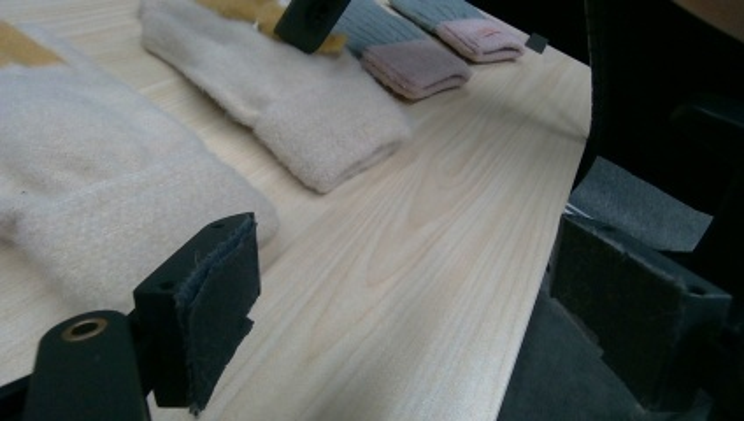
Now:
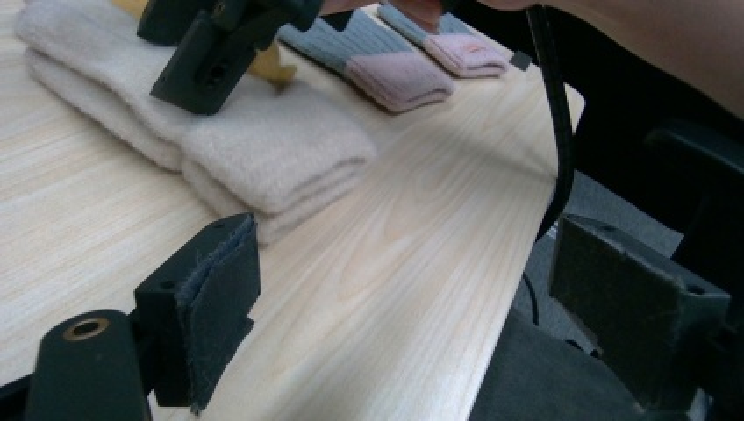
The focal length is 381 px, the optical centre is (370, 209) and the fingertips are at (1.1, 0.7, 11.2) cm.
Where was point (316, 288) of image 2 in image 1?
[345, 275]
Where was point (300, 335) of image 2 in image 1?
[332, 322]
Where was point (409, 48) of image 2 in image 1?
[423, 36]
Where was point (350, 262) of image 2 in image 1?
[376, 248]
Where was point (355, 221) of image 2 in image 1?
[380, 209]
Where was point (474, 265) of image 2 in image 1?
[501, 248]
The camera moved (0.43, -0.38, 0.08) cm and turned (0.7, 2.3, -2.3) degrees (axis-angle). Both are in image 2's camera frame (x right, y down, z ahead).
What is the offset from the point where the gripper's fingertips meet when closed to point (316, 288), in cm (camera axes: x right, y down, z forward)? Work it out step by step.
Same point in image 1: (345, 275)
Lens distortion: small
Without the rotation = (345, 275) rotated by (-0.7, -2.3, 2.3) degrees = (327, 279)
Shift in x = 327 - 316 = 11 px
Pixels from centre = 327 - 370 = -43 px
Depth = (focal length · move right - pixels from centre · move ahead) / shift = (381 · 0.43 - (-43) · 0.08) / 11 = (163.83 - (-3.44)) / 11 = 167.27 / 11 = 15.2 cm
Right of the camera = (x - centre x) · depth / focal length = (316 - 370) · 15.2 / 381 = -2.2 cm
Down from the camera = (y - centre y) · depth / focal length = (288 - 209) · 15.2 / 381 = 3.2 cm
Offset = (right, down, depth) - fingertips = (-2.2, 3.2, 15.2) - (1.1, 0.7, 11.2) = (-3.3, 2.5, 4.0) cm
Between the fingers? no
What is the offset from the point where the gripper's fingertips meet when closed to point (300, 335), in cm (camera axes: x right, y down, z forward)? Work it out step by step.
Same point in image 1: (332, 322)
Lens distortion: small, but the point shifts too little to triangulate reliably
Depth by eye ≈ 14.5 cm
Right of the camera = (x - centre x) · depth / focal length = (300 - 370) · 14.5 / 381 = -2.7 cm
Down from the camera = (y - centre y) · depth / focal length = (335 - 209) · 14.5 / 381 = 4.8 cm
Offset = (right, down, depth) - fingertips = (-2.7, 4.8, 14.5) - (1.1, 0.7, 11.2) = (-3.8, 4.1, 3.3) cm
Between the fingers? no
